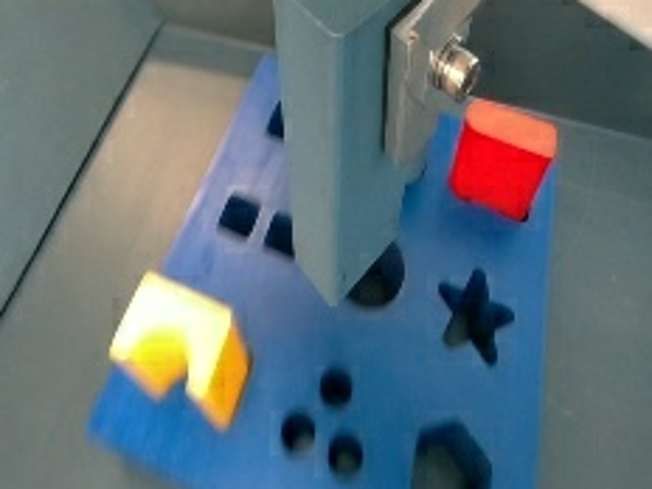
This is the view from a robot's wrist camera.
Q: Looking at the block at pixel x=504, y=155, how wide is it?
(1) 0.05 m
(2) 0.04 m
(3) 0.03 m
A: (1) 0.05 m
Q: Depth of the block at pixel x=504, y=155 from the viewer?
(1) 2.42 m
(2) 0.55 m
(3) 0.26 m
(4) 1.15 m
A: (3) 0.26 m
